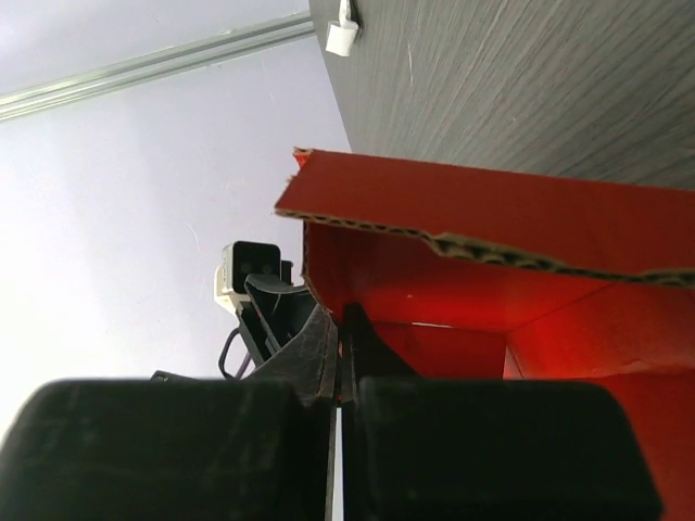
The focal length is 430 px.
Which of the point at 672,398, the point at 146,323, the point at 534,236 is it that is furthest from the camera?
the point at 146,323

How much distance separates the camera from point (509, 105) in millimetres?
142

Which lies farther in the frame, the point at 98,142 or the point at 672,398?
the point at 98,142

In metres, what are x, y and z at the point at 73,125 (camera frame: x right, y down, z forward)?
(-0.478, -0.233, 0.729)

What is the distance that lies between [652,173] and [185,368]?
0.738 metres

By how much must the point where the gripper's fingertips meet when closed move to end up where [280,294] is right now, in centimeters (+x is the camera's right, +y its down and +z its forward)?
(-4.0, 0.4, 11.9)

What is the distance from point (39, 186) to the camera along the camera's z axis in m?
0.728

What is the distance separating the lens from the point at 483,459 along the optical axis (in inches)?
1.22

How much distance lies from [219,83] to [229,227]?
9.81 inches

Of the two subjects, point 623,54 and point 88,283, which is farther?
point 88,283

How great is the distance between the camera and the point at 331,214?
3.00 inches

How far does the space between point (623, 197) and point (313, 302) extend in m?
0.198

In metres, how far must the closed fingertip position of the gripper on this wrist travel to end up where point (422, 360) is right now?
0.072

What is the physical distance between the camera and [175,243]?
71.9 cm

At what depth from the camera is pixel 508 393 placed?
0.034 metres

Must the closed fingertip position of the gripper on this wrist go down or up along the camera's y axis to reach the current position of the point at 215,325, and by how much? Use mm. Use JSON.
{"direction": "down", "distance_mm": 91}

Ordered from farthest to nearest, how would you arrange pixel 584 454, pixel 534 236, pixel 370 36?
pixel 370 36, pixel 534 236, pixel 584 454

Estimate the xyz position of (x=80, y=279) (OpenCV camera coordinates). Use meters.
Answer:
(-0.459, 0.034, 0.722)

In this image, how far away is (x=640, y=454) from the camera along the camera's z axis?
0.105 feet

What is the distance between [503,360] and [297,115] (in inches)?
24.32

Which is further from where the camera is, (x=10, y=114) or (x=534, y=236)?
(x=10, y=114)

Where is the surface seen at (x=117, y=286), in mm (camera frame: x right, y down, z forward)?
(-394, 44, 720)

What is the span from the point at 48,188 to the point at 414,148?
71.9cm

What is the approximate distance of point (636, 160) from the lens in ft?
0.306

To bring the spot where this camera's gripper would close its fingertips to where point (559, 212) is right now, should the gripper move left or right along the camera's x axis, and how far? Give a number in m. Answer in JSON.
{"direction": "right", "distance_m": 0.042}

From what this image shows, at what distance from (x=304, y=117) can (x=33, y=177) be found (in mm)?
482

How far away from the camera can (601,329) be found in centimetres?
12.7
